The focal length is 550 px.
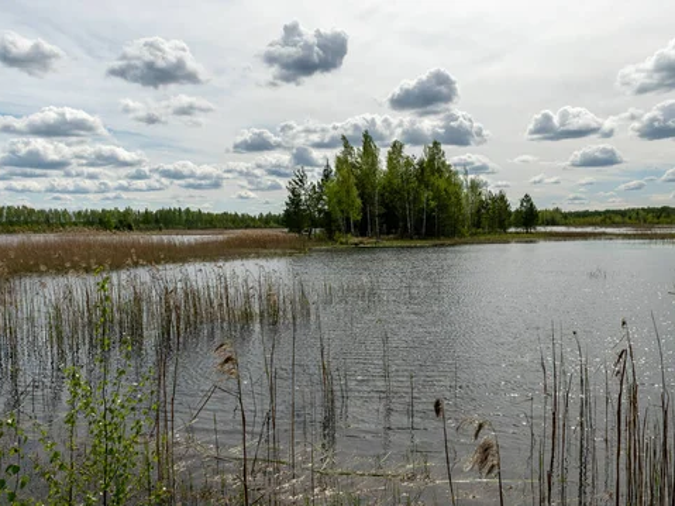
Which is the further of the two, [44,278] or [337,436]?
[44,278]

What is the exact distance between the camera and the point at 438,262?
38806 millimetres

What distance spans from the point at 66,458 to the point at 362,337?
9060 mm

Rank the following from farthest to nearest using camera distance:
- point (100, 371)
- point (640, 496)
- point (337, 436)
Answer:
1. point (100, 371)
2. point (337, 436)
3. point (640, 496)

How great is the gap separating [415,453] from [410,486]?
3.54ft

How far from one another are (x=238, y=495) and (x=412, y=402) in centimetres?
397

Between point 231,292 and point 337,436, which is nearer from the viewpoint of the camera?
point 337,436

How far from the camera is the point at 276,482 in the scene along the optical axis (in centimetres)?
669

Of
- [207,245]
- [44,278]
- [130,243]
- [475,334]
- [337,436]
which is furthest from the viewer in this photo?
[207,245]

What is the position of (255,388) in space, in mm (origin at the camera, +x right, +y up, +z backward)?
(-1606, -2670, -10987)

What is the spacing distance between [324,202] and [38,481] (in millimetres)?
61603

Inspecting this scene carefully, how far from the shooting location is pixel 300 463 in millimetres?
7357

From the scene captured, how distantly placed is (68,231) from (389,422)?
135 feet

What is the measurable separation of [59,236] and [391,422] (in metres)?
35.1

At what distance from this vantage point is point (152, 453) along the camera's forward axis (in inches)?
268

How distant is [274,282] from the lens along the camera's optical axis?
2375 cm

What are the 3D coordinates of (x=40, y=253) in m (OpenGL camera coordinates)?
(-16.54, 0.00, -31.50)

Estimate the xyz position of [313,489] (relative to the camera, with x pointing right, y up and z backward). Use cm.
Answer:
(-27, -270, -632)

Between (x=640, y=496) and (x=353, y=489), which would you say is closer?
(x=640, y=496)

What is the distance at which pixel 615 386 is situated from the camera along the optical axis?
35.5ft

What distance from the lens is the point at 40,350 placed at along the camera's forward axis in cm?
1375

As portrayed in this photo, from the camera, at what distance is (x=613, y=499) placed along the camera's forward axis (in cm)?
622

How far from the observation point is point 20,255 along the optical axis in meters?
30.5
